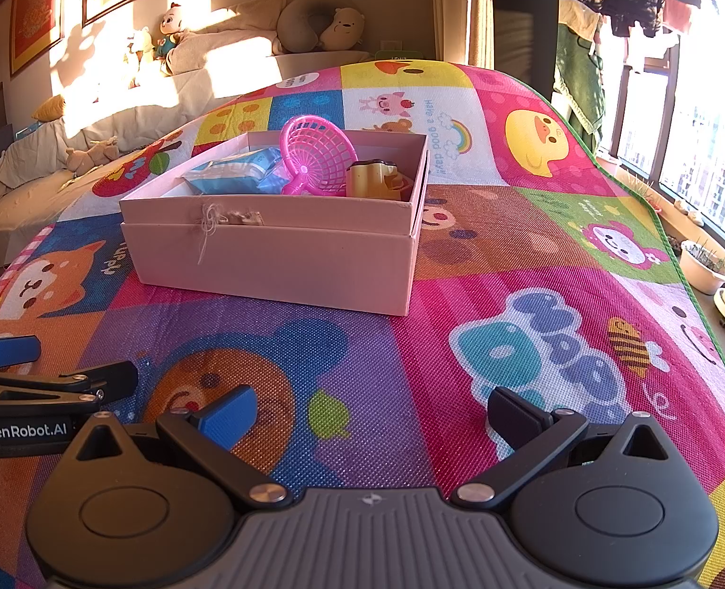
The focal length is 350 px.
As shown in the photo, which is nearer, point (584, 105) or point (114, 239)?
point (114, 239)

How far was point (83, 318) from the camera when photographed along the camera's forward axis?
199 mm

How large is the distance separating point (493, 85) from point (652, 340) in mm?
458

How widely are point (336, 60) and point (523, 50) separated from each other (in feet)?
1.955

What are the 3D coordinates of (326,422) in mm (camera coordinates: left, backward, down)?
(16, -144, 55)

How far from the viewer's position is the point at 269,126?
1.347ft

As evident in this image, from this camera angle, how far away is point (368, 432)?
0.460ft

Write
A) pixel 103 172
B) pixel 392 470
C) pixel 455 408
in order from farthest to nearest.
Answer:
pixel 103 172 → pixel 455 408 → pixel 392 470

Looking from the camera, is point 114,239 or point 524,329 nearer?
point 524,329

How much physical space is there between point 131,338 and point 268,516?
0.186 m

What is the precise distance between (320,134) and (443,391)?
0.771ft

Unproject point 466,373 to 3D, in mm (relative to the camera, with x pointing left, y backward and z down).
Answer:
(-51, -165, 39)

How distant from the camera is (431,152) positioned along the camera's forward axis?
41.9 centimetres

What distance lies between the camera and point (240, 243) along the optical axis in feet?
0.618

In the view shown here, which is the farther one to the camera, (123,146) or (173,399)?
(123,146)

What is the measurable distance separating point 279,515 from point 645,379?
8.01 inches

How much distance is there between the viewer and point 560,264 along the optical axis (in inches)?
9.63

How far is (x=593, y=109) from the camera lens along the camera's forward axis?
1022 mm

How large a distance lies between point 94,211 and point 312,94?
1.096 ft

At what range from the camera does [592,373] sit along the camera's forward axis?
15.8cm

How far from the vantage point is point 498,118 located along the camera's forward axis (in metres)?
0.440

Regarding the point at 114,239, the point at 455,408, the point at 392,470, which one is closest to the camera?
the point at 392,470

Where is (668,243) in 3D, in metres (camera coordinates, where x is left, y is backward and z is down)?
(-0.400, -0.329, -0.071)
